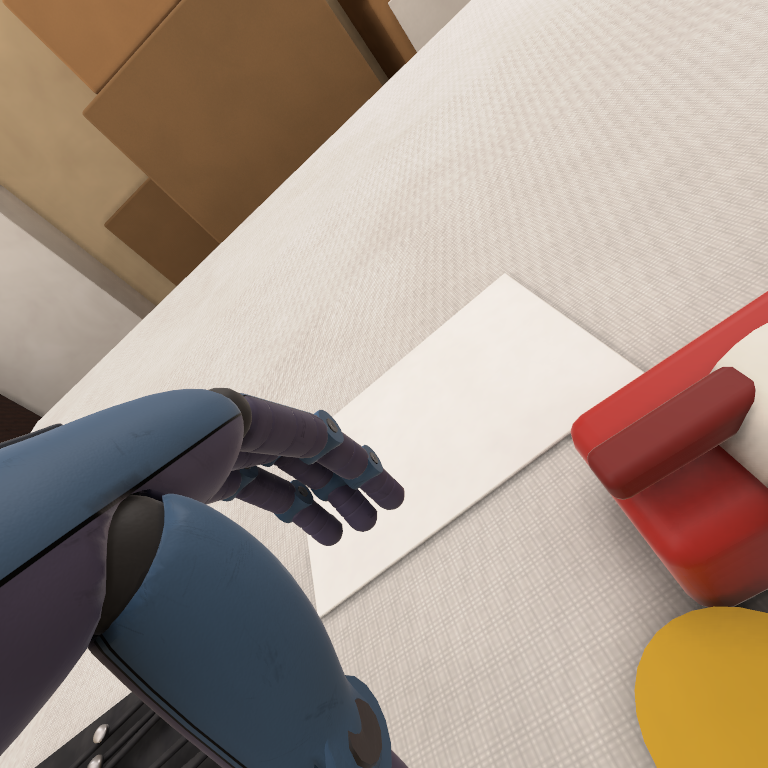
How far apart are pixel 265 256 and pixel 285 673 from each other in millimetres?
1752

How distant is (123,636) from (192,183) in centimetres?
316.1

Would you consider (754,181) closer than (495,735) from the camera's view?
No

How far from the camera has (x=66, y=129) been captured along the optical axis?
3124 mm

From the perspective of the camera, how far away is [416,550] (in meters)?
0.497

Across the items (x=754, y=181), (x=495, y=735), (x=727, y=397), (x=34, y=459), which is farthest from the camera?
(x=754, y=181)

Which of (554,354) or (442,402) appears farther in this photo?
(442,402)

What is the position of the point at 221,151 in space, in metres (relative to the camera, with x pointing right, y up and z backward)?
(-0.930, 1.330, -2.743)

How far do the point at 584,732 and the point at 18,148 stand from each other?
414.9 cm

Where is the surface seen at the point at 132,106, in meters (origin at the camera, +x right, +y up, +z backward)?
(-1.333, 1.471, -2.542)

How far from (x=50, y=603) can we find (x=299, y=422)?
4.01 inches

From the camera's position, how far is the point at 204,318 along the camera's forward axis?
5.645ft

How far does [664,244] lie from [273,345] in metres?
0.819

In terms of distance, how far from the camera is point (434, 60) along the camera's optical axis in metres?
1.925

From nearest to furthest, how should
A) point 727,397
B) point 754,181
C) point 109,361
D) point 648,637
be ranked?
point 727,397
point 648,637
point 754,181
point 109,361

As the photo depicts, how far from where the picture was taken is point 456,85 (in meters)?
1.491

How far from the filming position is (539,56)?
1174 millimetres

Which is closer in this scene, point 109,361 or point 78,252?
point 109,361

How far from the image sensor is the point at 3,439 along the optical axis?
3304mm

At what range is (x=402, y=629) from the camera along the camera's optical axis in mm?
452

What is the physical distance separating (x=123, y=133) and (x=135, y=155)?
114 millimetres

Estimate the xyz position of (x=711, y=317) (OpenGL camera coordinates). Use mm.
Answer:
(305, 62, -446)

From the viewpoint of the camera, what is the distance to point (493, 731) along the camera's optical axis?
353 mm
